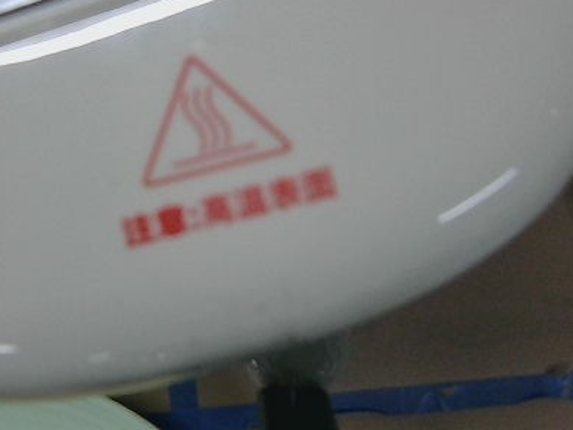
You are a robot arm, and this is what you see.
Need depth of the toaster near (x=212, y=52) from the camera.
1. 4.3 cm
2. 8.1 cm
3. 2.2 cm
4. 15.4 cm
2
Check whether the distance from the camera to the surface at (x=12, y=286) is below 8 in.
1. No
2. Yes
2
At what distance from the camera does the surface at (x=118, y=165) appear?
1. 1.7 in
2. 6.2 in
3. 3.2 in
3
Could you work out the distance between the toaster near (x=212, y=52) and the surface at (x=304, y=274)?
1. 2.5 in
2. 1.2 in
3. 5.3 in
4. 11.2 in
2
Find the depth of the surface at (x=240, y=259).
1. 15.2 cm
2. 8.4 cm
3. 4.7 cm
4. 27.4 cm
2
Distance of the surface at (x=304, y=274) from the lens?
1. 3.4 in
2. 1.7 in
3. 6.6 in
1
